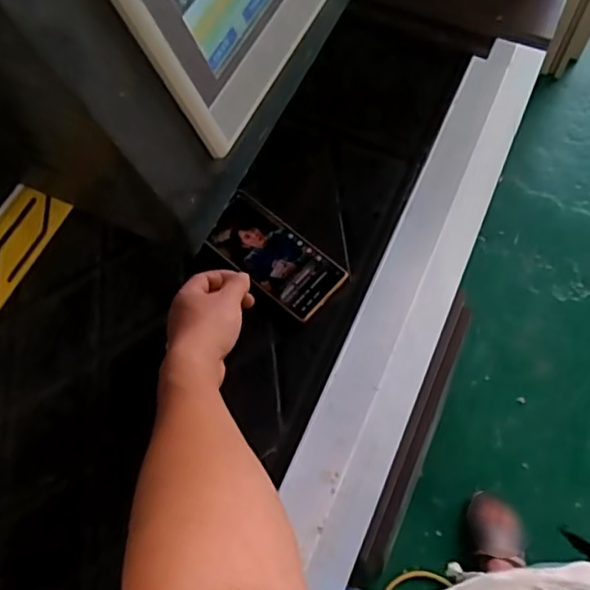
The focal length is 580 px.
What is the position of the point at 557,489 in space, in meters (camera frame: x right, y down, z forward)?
(0.597, 0.441, 1.321)

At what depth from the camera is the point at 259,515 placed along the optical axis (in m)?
0.30

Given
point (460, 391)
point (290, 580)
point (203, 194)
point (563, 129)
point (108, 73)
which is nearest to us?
point (108, 73)

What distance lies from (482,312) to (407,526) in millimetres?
556

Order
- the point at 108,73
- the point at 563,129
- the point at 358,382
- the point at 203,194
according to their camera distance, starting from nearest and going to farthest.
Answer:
the point at 108,73, the point at 203,194, the point at 358,382, the point at 563,129

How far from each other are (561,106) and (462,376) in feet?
3.16

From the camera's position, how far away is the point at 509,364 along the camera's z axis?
1.43 metres

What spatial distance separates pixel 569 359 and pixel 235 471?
4.323 feet

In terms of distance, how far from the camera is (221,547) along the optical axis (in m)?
0.26

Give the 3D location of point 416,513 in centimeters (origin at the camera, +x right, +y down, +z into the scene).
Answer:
(27.4, 49.3, 131.0)

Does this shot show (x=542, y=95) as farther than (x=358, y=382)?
Yes

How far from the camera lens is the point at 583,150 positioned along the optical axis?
5.662ft

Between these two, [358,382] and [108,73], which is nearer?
[108,73]

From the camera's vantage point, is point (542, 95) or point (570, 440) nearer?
point (570, 440)

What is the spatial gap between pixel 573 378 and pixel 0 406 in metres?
1.29

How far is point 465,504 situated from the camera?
1.33 meters

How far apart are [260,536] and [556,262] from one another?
4.871 ft

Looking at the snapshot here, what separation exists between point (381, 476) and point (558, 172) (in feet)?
4.51

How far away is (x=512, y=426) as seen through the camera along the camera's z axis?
1374mm

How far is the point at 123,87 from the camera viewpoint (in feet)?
0.81

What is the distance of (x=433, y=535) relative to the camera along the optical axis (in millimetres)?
1287

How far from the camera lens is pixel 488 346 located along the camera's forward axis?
144.8 cm

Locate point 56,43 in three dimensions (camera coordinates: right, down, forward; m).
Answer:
(-0.090, -0.095, 0.219)
